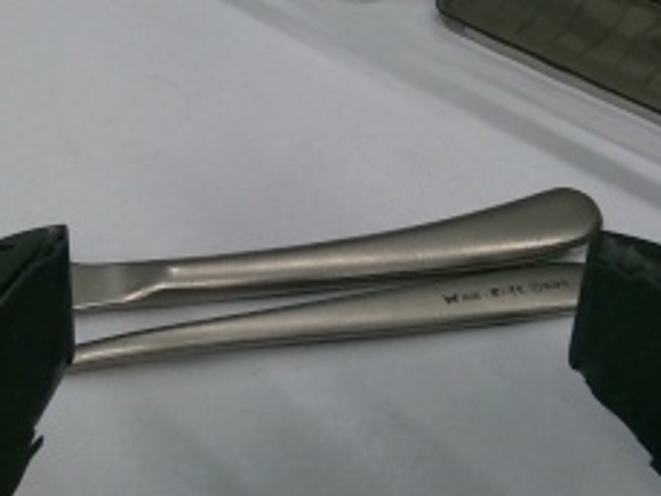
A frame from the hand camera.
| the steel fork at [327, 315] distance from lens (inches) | 5.5 |
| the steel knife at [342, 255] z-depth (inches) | 6.0 |
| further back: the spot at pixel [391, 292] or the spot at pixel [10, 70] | spot at pixel [10, 70] |
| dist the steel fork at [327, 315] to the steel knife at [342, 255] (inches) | 0.7 |
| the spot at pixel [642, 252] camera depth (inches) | 3.5 |
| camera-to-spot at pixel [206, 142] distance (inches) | 6.9 |
